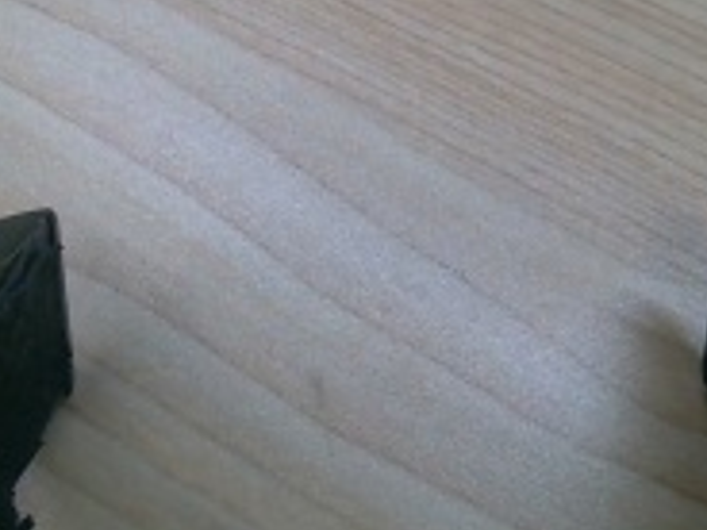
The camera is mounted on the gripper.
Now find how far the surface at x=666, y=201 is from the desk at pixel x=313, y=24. 5.8 cm
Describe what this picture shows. A slightly blurry close-up of a pale wood-grain surface, with a dark, rough-edged object at the left edge and a small bit of something dark at the right edge.
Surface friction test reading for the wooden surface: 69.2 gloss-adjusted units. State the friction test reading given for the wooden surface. 69.2 gloss-adjusted units
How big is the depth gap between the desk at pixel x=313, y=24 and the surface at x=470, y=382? 2.2 cm
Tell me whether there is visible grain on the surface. Yes, wavy grain lines run across the surface.
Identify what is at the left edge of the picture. It is a dark, nearly black piece with ragged edges, probably a finger of the gripper.
